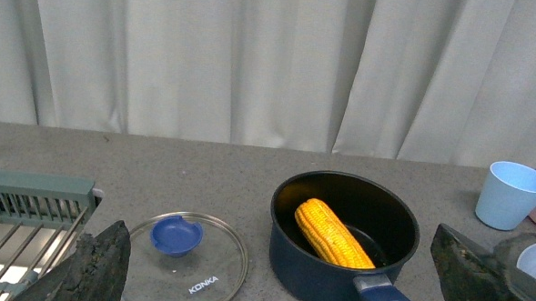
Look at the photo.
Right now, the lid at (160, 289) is 361 mm from the gripper tips.
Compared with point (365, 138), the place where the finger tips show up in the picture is lower.
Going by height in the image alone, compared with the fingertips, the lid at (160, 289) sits lower.
